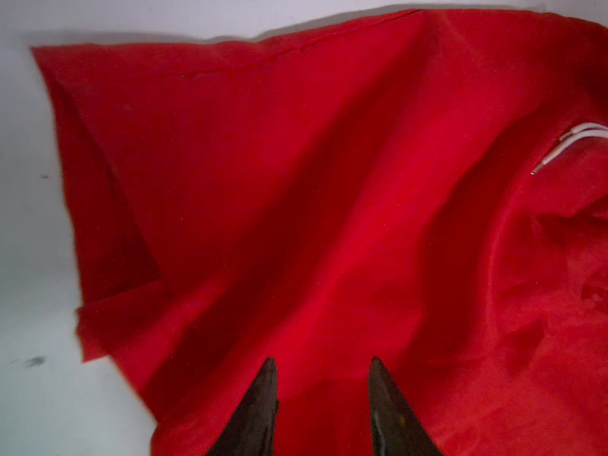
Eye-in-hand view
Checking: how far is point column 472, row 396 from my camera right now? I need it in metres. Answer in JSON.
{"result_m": 0.140}
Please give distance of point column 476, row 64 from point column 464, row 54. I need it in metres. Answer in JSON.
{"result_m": 0.013}
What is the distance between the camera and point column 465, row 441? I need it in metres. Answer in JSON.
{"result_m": 0.187}
